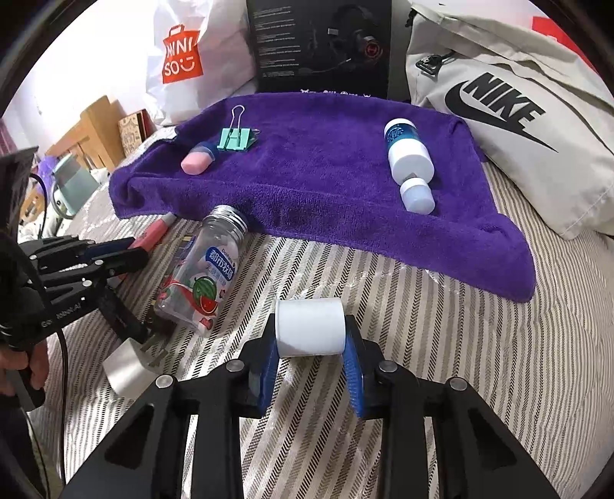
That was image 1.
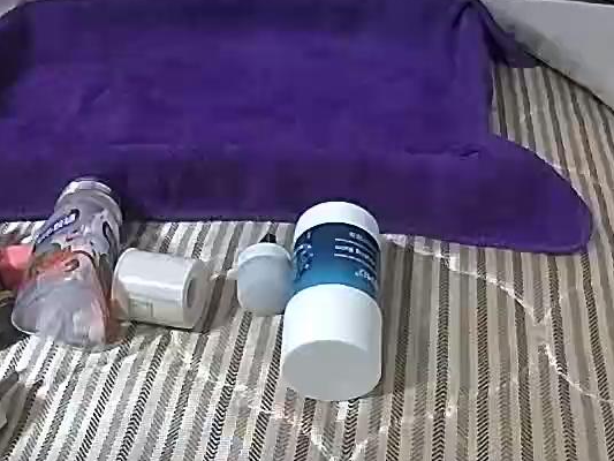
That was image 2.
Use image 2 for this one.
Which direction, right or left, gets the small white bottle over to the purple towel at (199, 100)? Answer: left
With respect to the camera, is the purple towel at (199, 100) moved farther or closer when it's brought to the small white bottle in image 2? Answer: closer
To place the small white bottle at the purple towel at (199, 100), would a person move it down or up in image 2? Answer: up
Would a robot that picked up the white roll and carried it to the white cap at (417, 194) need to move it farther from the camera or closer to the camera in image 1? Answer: farther
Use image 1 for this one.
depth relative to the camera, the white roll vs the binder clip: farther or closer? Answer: closer
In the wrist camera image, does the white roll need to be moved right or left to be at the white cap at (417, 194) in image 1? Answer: right
